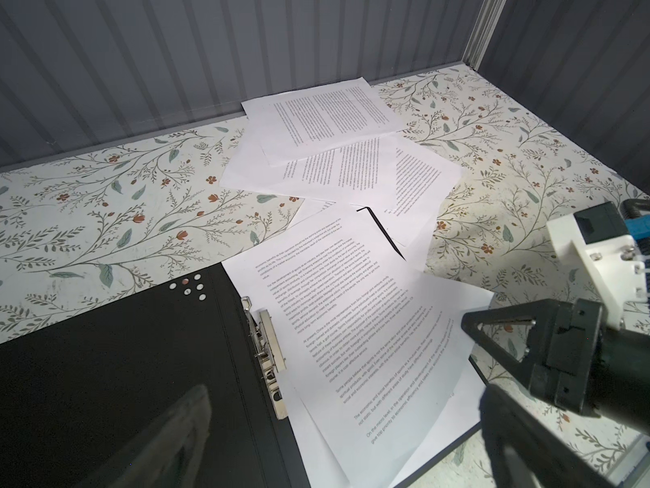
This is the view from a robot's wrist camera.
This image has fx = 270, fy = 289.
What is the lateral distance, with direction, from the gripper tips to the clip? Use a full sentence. The sideways correction needed to align the end effector with the clip is 7.8 cm left.
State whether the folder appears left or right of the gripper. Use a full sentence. Relative to the end effector, the folder falls on the left.
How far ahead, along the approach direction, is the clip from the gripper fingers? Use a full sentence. To be level with the clip, the gripper must still advance 16.1 cm.
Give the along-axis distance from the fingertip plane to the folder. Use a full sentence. The along-axis distance from the fingertips to the folder works out to 14.1 cm.
